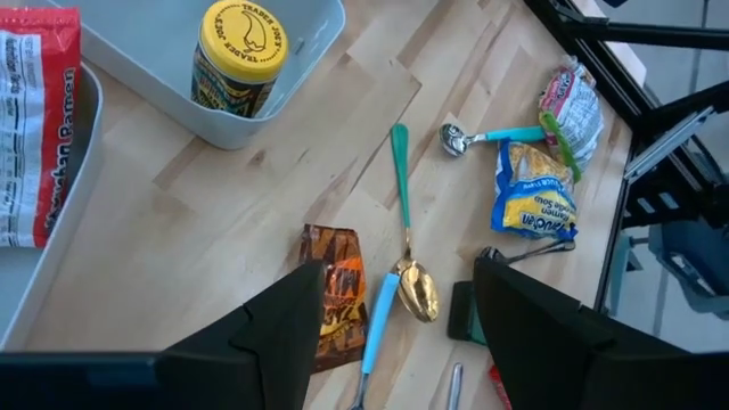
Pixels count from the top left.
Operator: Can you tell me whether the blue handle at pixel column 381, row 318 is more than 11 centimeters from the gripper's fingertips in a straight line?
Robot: Yes.
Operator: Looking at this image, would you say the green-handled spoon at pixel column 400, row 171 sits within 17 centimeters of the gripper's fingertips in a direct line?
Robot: No.
